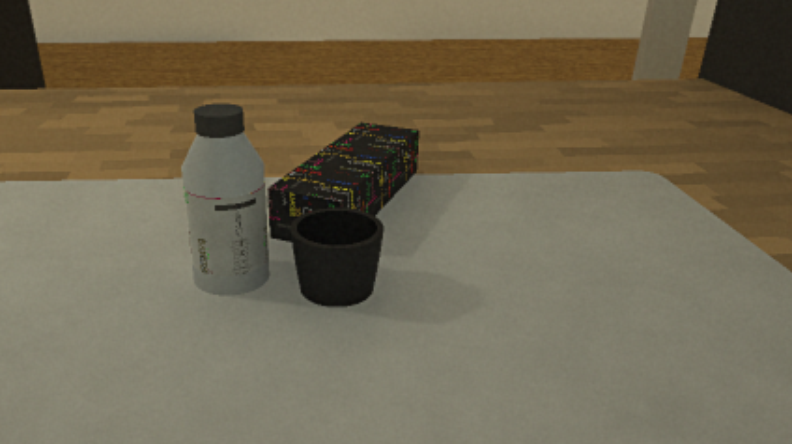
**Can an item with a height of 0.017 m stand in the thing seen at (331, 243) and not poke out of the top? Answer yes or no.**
yes

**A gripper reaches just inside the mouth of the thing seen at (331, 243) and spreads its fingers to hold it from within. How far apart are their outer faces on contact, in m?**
0.052

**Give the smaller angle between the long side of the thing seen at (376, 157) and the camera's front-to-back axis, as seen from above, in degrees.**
18

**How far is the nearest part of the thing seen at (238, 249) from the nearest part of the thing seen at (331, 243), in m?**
0.018

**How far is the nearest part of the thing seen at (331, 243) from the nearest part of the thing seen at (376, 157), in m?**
0.020

